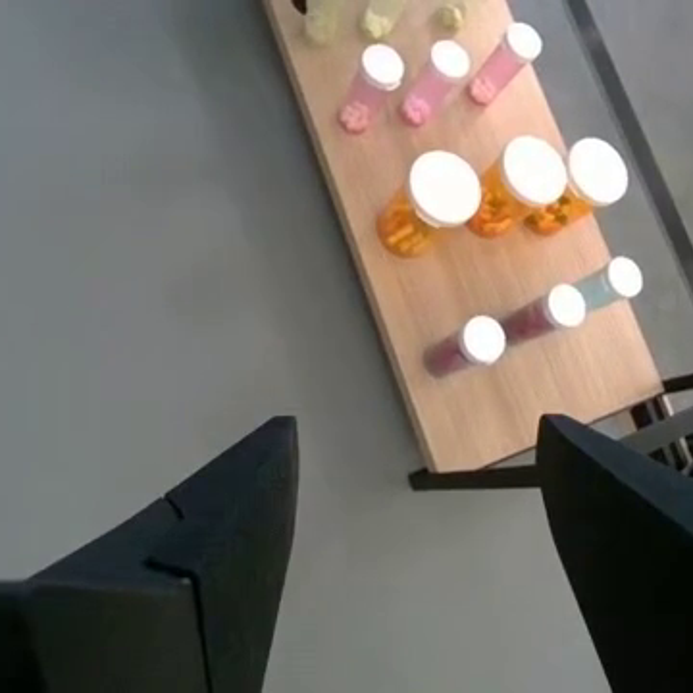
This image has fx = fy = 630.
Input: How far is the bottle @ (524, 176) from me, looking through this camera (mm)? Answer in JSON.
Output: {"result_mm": 372}
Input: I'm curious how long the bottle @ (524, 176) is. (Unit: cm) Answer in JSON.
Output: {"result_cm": 7.3}
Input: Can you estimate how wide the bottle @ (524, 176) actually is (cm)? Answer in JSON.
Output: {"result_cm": 3.6}
